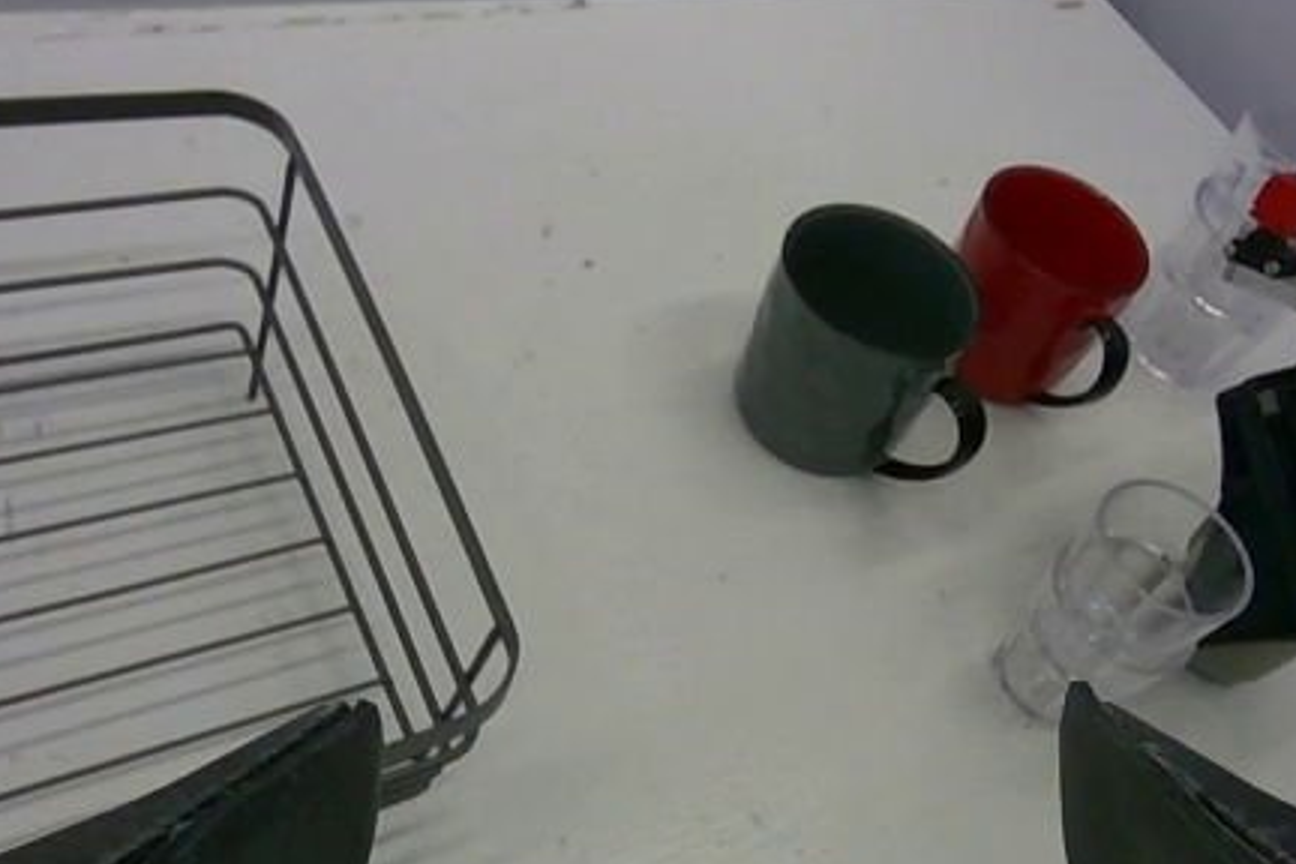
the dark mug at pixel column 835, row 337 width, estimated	9 centimeters.
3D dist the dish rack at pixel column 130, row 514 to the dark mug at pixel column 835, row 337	27 centimeters.
